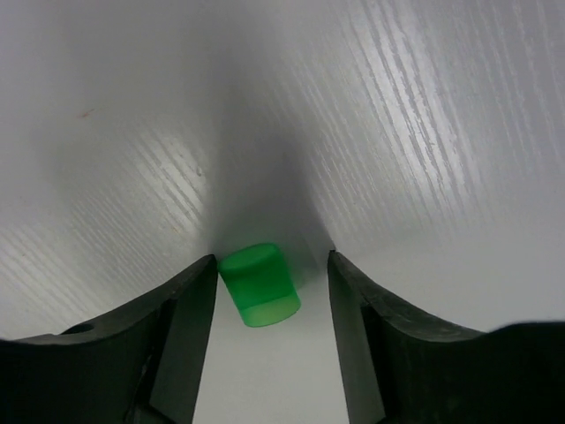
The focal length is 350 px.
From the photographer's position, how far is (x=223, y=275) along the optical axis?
14.4 cm

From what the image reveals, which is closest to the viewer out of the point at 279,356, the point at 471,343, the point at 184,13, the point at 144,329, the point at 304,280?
the point at 471,343

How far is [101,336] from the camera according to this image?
0.06 meters

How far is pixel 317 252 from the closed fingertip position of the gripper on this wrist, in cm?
2.0

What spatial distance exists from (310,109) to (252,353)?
0.405 ft

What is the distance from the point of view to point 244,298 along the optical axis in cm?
14.4

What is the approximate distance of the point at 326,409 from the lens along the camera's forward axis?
0.20m

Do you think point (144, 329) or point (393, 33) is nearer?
point (144, 329)

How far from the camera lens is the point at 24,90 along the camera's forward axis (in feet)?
0.40

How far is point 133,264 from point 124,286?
1.4cm

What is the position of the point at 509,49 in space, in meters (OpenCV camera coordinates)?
(0.074, -0.055, 0.114)

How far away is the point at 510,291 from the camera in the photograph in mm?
158

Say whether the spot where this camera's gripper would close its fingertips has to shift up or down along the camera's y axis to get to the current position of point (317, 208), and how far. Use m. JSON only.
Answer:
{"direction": "up", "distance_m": 0.022}

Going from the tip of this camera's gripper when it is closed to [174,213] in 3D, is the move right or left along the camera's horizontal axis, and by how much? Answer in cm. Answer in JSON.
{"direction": "left", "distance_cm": 4.0}

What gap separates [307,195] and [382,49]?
5.8 centimetres

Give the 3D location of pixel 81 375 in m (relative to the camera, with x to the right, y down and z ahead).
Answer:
(-0.031, 0.025, 0.054)

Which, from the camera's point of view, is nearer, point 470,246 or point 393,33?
point 393,33

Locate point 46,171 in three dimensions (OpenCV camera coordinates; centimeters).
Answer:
(-9.3, -1.7, 13.5)

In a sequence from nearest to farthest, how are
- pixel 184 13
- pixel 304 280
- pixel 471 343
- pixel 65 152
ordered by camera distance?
pixel 471 343
pixel 184 13
pixel 65 152
pixel 304 280

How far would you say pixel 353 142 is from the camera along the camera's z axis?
12.8 cm

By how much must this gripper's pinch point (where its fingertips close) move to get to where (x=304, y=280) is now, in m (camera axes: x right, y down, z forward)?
(0.014, 0.010, 0.007)

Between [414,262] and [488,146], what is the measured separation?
0.181 feet

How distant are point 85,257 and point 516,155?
0.18 metres

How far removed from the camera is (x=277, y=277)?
0.466ft

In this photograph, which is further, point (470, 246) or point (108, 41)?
point (470, 246)

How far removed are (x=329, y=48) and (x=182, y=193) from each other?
0.251 feet

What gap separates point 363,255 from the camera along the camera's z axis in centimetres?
15.0
